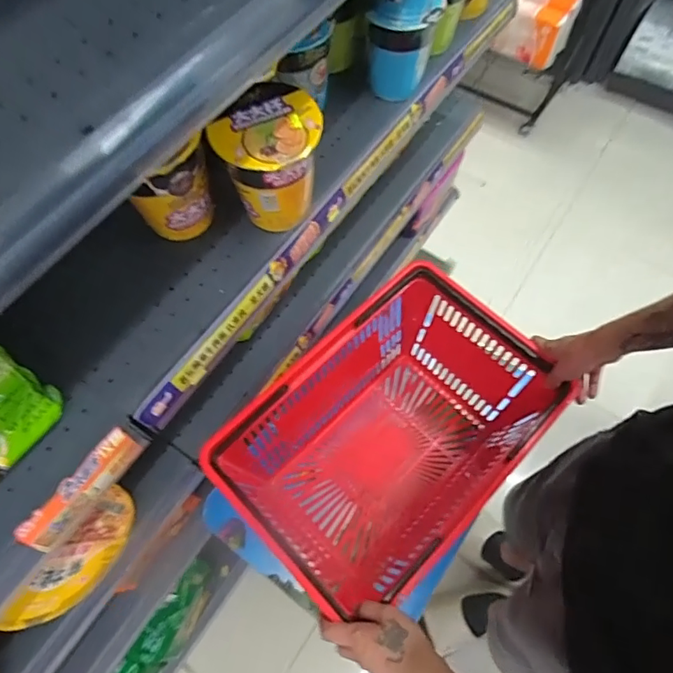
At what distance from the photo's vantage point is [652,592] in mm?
431

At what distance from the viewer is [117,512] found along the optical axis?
2.148 feet

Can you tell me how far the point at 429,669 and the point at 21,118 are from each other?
0.570 m

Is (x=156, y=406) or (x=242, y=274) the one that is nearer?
(x=156, y=406)

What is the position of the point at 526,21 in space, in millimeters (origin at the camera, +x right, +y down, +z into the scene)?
(560, -929, 1459)

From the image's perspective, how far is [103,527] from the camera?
0.644m

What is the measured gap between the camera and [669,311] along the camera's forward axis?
0.524 metres

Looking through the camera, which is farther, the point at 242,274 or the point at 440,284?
the point at 440,284

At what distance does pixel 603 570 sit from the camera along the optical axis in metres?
0.451

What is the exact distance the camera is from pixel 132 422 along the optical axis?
52.5 centimetres

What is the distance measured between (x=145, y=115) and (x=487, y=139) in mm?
1719

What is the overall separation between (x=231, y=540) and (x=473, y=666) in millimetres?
663

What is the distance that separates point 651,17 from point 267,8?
195.0 centimetres

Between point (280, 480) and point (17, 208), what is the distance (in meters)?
0.672

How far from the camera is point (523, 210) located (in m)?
1.951

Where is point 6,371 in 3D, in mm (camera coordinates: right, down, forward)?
(-313, 34, 468)

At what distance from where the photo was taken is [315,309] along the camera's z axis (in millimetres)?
879

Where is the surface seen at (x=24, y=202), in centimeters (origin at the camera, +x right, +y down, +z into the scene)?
(-19.3, -8.2, 30.5)

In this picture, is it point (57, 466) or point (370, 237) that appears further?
point (370, 237)

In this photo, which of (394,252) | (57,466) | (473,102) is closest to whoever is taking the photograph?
(57,466)

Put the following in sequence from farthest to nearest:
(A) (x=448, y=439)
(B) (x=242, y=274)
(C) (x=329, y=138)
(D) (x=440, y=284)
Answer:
(A) (x=448, y=439) > (D) (x=440, y=284) > (C) (x=329, y=138) > (B) (x=242, y=274)

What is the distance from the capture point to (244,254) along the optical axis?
61.6 cm

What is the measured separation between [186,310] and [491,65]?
168.9 cm
